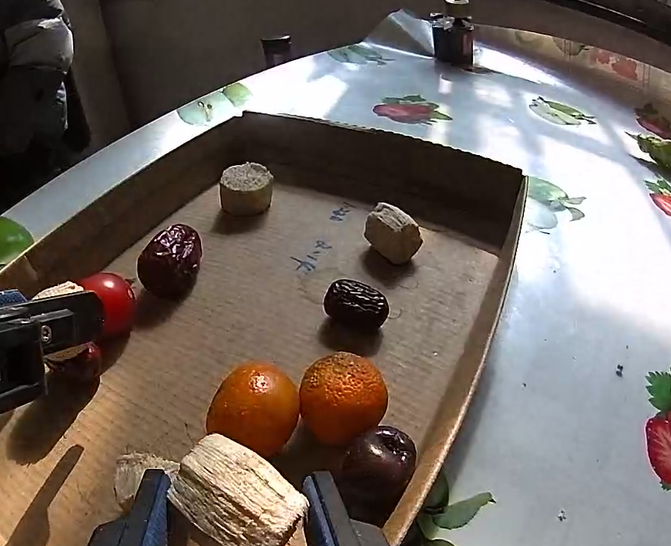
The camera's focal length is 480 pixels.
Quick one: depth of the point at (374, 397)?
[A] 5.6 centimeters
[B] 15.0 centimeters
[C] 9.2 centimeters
[B] 15.0 centimeters
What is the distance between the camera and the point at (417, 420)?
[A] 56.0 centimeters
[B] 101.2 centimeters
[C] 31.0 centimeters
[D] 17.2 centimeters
[D] 17.2 centimeters
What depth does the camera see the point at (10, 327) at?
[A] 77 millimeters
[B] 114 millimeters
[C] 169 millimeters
[A] 77 millimeters
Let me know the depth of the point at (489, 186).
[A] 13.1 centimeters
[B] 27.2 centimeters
[B] 27.2 centimeters
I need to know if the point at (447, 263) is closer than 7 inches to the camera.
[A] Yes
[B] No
[B] No
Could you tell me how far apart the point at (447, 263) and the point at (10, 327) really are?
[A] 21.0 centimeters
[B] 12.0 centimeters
[A] 21.0 centimeters
